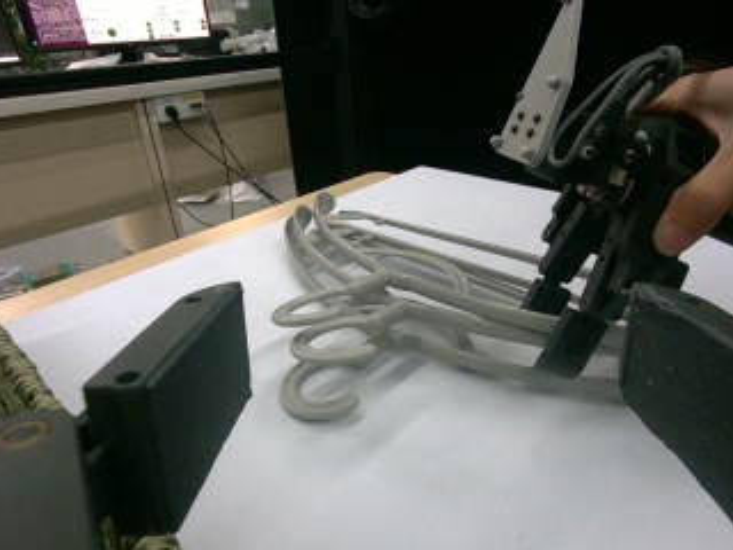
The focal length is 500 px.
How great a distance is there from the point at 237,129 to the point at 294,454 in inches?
63.72

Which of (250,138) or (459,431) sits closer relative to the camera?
(459,431)

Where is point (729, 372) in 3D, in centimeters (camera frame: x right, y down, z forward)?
(5.2, 1.4, 6.8)

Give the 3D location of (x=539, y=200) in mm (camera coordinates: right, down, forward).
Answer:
(208, -89, 586)

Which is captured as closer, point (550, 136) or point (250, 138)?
point (550, 136)

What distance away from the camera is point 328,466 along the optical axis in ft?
0.872

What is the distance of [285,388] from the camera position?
31.5 cm

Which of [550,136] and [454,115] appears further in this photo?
[454,115]

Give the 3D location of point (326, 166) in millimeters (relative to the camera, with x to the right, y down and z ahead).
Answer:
(-125, -345, 1585)

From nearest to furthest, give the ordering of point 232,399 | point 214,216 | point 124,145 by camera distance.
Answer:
point 232,399, point 124,145, point 214,216

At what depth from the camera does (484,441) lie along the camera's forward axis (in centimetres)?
27.3

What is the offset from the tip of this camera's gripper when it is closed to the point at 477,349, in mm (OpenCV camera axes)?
(62, 45, 233)

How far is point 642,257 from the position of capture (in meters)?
0.218

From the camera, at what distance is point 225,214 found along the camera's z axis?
2237mm

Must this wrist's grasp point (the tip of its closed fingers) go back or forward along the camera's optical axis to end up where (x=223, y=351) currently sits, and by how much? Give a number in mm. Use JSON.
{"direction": "back", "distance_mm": 24}

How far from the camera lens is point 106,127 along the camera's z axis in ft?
4.874

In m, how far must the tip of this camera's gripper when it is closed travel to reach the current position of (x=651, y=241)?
0.155

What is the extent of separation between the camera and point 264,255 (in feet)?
1.659

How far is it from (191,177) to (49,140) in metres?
0.409

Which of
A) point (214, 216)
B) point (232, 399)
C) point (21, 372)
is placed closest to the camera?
point (232, 399)

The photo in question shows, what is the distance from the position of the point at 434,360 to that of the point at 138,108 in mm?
1484

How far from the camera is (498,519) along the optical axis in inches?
9.09

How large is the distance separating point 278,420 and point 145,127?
4.877 feet

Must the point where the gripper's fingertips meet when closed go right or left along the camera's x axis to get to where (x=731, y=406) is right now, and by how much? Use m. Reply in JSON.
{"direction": "right", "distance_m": 0.036}

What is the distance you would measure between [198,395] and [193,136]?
1714mm

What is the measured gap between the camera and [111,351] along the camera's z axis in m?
0.375
